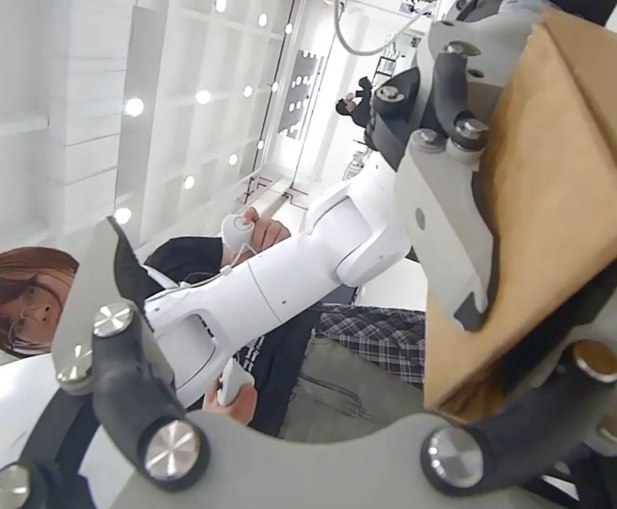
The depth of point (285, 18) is 6.0 m.
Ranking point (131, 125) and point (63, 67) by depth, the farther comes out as point (131, 125).
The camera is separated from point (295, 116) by 6.6 m.
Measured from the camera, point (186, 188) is 5.7 m away.
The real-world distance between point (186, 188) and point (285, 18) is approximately 3.4 m.
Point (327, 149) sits 6.5 m from the camera.
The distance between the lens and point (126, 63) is 4.0 m.
